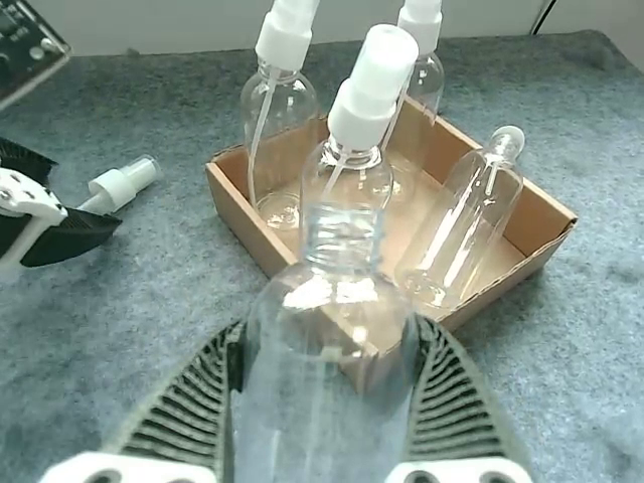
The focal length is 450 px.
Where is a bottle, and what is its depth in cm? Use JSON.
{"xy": [439, 266], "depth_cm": 24.8}
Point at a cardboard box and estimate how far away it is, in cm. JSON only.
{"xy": [539, 223], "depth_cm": 27.4}
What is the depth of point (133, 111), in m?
0.362
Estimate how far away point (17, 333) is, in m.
0.231
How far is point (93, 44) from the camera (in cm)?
40.7
